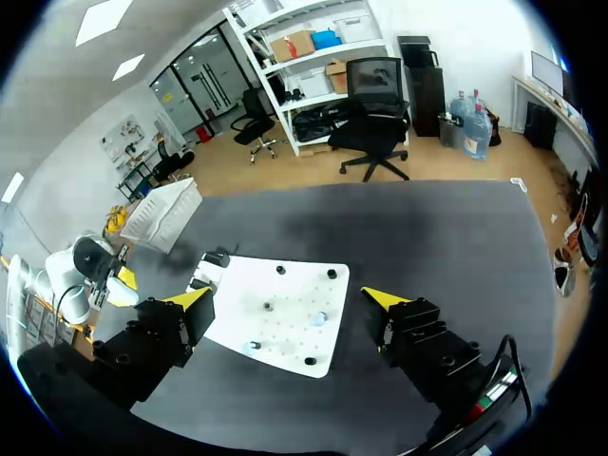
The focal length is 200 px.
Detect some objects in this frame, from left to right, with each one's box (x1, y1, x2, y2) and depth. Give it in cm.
white plastic basket: [121, 178, 202, 254]; 65.5 cm
black office chair: [152, 141, 195, 182]; 278.7 cm
white perforated board: [194, 256, 350, 378]; 25.3 cm
black office chair: [230, 88, 278, 164]; 215.5 cm
white metal shelf: [280, 92, 348, 112]; 144.8 cm
white storage bin: [296, 66, 332, 98]; 140.2 cm
brown cardboard box: [326, 59, 348, 93]; 121.2 cm
black office chair: [328, 57, 410, 182]; 126.6 cm

